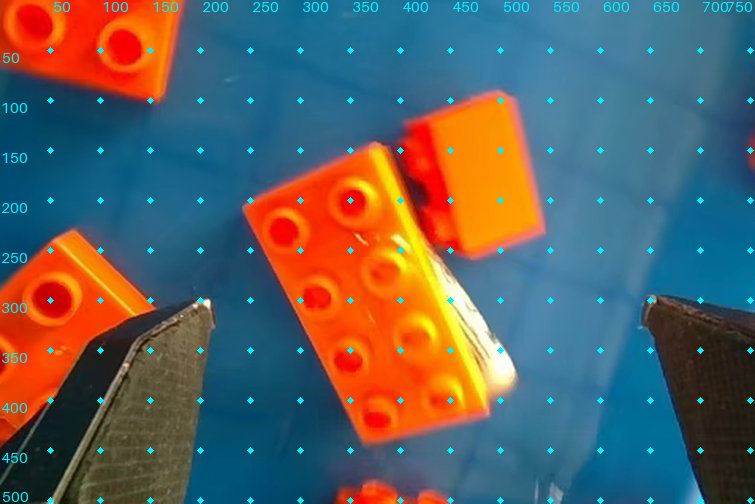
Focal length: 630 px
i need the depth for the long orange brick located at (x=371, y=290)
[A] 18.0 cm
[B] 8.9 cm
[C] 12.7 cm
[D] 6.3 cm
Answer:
C
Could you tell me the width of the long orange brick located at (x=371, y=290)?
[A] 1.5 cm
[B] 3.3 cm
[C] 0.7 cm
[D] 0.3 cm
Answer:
B
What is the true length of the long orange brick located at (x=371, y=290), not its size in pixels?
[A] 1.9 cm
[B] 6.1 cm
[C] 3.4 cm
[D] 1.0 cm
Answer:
B
